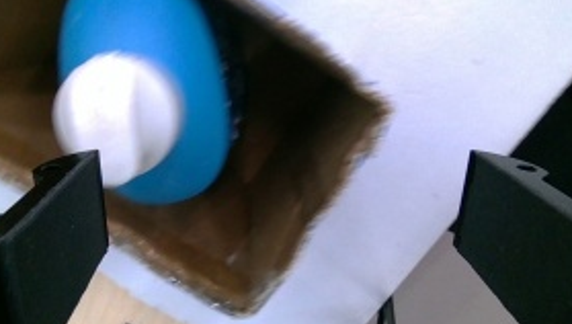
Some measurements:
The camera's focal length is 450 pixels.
Input: From the bottle seen at [150, 42], how far is the white cap seen at [115, 119], in mm? A rough figure will do.
Output: 34 millimeters.
Input: More than 200 millimeters between the camera and the spot at pixel [117, 15]?
Output: No.
Input: which of the white cap seen at [115, 119] and the bottle seen at [150, 42] does the camera see from farther away
Output: The bottle.
Input: How far off is the spot at pixel [507, 9] from whoever took this picture, in mm? A rough figure will do.
Output: 303 millimeters.
Input: Compute the depth of the spot at pixel [546, 117] in camera coordinates. Give it in mm. A rough figure will do.
Output: 437 millimeters.
Input: Okay, how far behind the spot at pixel [74, 46] does the spot at pixel [273, 52] sit, in mm? A rough figure will do.
Output: 169 millimeters.
Input: For the log: distance between the spot at pixel [507, 9] and the spot at pixel [273, 52], in mm? A rough figure will do.
Output: 154 millimeters.
Input: What distance separates the spot at pixel [452, 171] from the camera, in mm? A rough figure will do.
Output: 331 millimeters.
